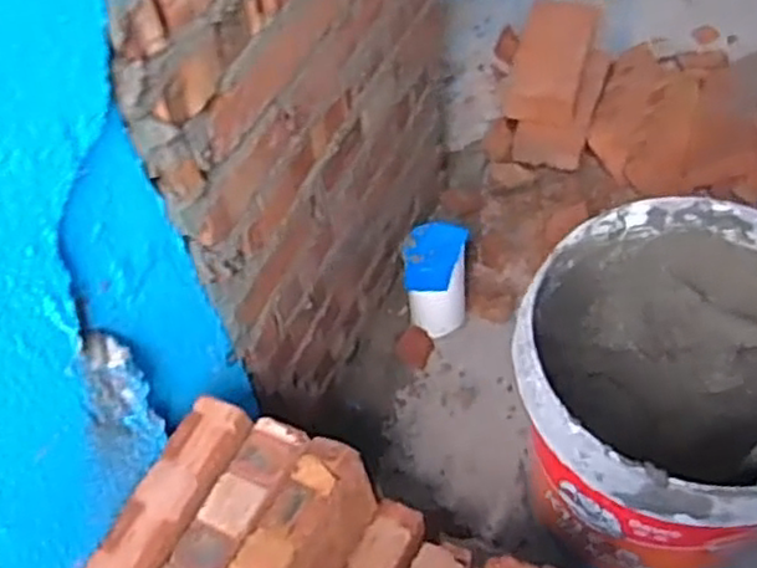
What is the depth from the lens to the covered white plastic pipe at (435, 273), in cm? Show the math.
Edge pixels: (436, 221), (432, 339)
Real span across the view: about 15.8 cm
Span in pixels = sqrt((436 - 432)^2 + (339 - 221)^2) = 118 px
Focal length: about 820 px
Distance from the camera = focal length * real span / span in pixels = 820 * 15.8 / 118 = 109.8 cm
